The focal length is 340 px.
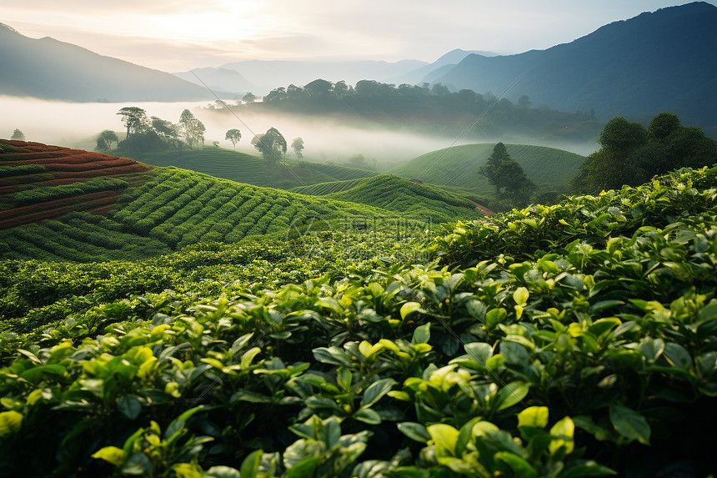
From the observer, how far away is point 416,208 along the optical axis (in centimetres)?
2923

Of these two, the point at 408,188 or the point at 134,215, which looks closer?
the point at 134,215

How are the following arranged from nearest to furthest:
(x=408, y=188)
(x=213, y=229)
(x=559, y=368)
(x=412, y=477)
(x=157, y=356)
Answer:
(x=412, y=477) → (x=559, y=368) → (x=157, y=356) → (x=213, y=229) → (x=408, y=188)

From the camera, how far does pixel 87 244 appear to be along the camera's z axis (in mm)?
17500

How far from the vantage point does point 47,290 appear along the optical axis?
792cm

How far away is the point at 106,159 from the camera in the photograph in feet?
87.0

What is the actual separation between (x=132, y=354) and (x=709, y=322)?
1837 mm

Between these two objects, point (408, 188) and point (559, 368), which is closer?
point (559, 368)

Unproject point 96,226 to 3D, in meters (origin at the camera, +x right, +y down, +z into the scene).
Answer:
(-14.98, -0.71, 19.36)

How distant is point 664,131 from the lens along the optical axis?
26.9 m

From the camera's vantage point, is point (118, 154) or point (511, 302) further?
point (118, 154)

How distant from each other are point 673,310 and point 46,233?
79.0 ft

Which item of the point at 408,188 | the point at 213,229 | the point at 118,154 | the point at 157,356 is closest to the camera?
the point at 157,356

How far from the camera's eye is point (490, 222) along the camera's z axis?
3.35 meters

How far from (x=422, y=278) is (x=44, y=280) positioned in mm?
10384

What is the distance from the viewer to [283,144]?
76750 millimetres

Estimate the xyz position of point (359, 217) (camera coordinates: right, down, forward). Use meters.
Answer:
(0.07, -1.21, 18.84)

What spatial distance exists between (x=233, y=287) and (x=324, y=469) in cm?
266

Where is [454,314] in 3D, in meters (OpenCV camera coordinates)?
(0.45, 0.35, 1.58)

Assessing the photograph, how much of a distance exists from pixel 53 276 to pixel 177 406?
10279mm

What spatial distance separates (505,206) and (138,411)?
149ft

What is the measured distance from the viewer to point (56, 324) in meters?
3.65

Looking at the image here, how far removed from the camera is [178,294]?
395cm
